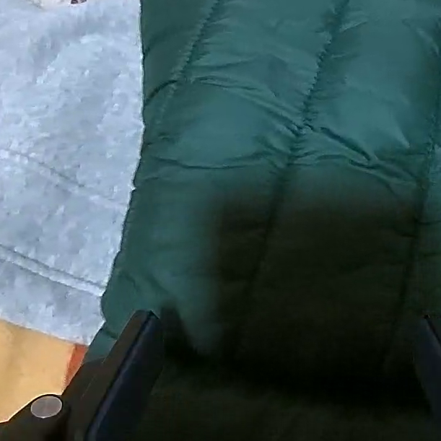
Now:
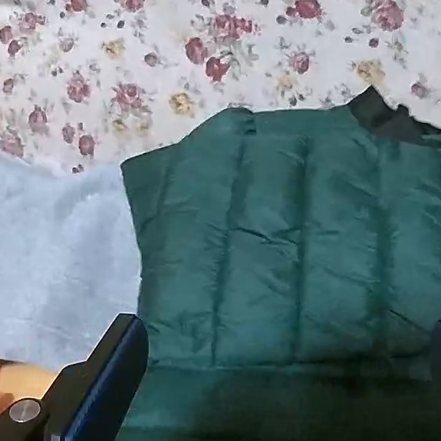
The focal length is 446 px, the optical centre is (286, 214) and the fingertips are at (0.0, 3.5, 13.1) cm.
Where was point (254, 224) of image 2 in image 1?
[350, 128]
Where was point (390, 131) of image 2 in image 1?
out of view
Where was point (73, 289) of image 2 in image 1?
[39, 183]
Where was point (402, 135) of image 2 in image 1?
out of view
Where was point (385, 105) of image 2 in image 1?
out of view
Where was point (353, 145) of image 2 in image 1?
out of view
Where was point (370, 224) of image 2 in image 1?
out of view
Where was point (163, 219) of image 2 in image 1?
[192, 87]
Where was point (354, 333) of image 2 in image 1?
out of view
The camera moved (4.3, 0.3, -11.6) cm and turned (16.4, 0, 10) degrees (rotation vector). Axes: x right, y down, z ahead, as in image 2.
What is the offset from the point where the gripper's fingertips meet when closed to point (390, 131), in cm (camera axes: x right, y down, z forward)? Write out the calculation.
Match in image 1: out of view, so can't triangulate
Estimated depth ≈ 34.0 cm
Right of the camera ≈ 8.1 cm
Down from the camera ≈ -6.6 cm
From the fingertips = (right, down, depth) - fingertips = (8.1, -6.6, 34.0) - (0.0, 3.5, 13.1) = (8.1, -10.1, 20.9) cm
Is that point where the fingertips would close? no
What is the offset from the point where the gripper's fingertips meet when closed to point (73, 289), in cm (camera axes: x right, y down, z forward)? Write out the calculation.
Match in image 1: (39, 183)
Lens distortion: too large to triangulate
Estimated depth ≈ 28.7 cm
Right of the camera ≈ -15.1 cm
Down from the camera ≈ 5.3 cm
From the fingertips = (right, down, depth) - fingertips = (-15.1, 5.3, 28.7) - (0.0, 3.5, 13.1) = (-15.1, 1.8, 15.6) cm
Is that point where the fingertips would close? no
